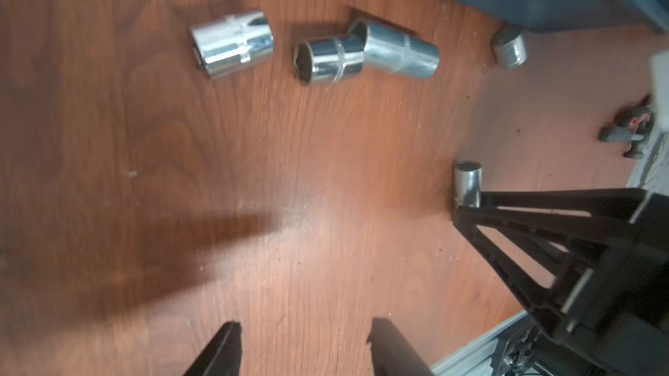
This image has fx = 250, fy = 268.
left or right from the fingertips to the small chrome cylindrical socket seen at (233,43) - Left.
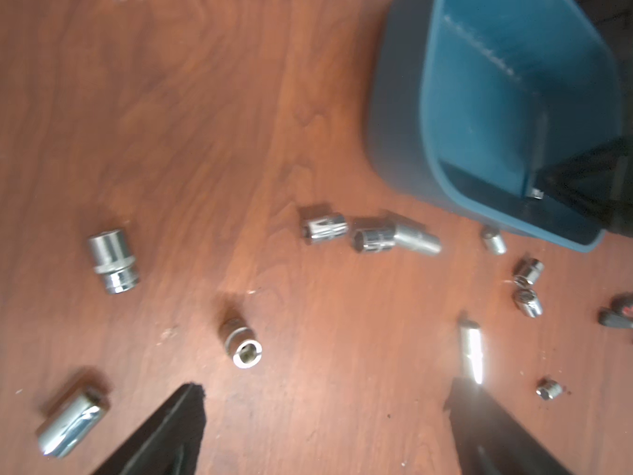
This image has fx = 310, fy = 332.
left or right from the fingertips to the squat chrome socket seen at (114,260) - Left.
